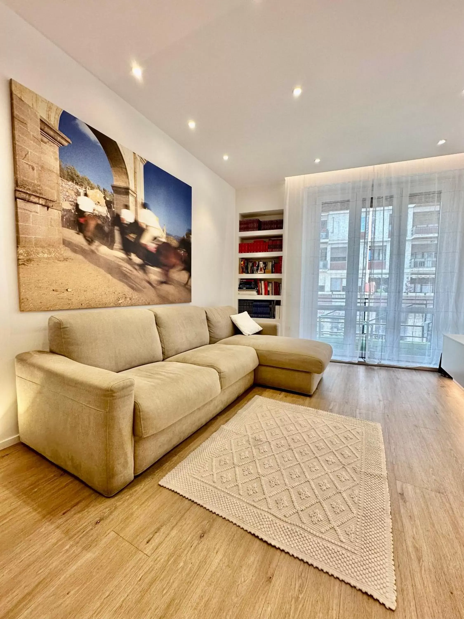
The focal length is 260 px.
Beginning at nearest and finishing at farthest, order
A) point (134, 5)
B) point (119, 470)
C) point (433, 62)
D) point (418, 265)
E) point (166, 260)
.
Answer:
point (119, 470), point (134, 5), point (433, 62), point (166, 260), point (418, 265)

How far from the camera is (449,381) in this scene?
9.91ft

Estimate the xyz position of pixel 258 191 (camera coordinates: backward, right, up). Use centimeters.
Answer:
(-419, 43, 191)

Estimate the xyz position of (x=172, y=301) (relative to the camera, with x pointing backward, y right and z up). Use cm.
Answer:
(-293, -67, 9)

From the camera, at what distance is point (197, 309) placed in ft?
9.76

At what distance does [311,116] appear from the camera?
96.2 inches

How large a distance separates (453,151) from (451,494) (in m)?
3.57

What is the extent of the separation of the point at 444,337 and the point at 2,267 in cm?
421

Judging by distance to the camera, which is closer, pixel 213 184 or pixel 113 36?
pixel 113 36

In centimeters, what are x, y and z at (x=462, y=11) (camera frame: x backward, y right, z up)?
(-150, 134, 173)

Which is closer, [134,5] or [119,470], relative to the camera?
[119,470]

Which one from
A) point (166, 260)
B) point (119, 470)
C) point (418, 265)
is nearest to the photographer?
point (119, 470)

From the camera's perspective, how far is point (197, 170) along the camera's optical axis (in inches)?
131

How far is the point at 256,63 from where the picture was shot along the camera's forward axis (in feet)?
6.15

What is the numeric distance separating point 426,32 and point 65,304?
118 inches

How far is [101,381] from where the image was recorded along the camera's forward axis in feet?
4.12

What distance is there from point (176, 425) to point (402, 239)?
353 cm

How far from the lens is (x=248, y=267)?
4328 millimetres

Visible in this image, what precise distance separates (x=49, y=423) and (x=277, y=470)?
1.31 meters

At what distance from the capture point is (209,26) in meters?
1.61

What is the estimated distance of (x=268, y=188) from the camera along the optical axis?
4102 millimetres

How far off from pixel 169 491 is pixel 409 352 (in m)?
3.46

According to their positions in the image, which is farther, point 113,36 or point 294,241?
point 294,241
